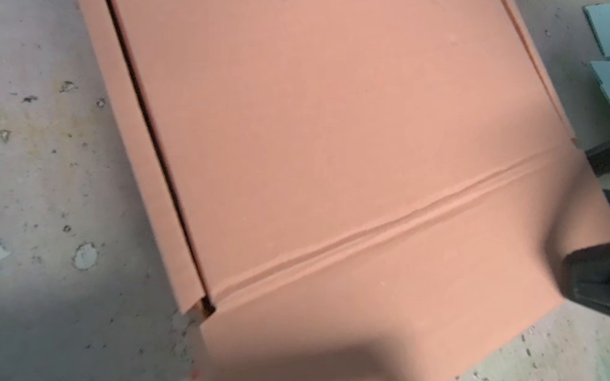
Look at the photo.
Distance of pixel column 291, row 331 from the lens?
Maybe 104 millimeters.
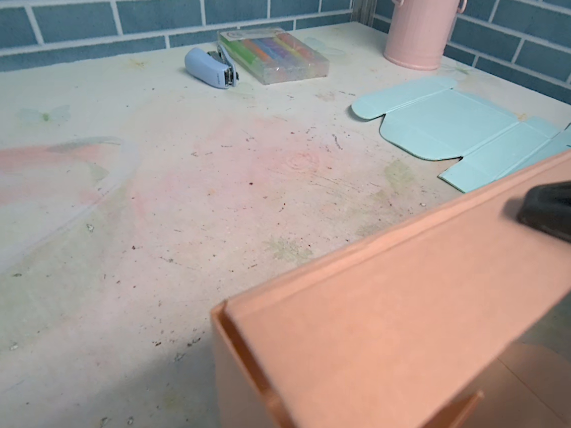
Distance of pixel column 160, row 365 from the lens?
Maybe 171 millimeters.
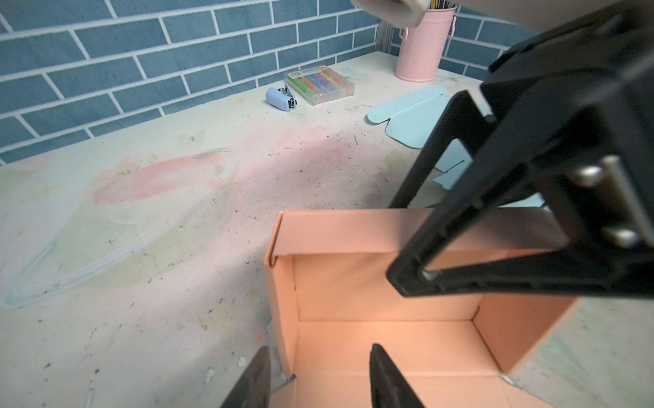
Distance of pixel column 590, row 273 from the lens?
Maybe 70 millimeters.
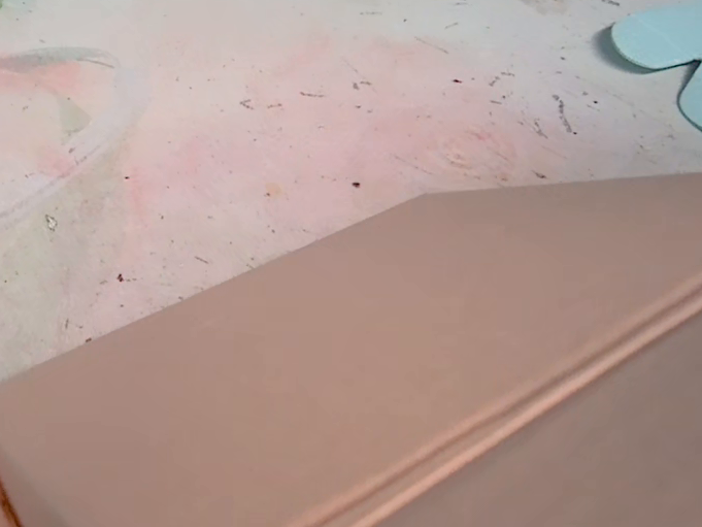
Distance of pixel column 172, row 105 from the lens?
Maybe 299 millimeters.
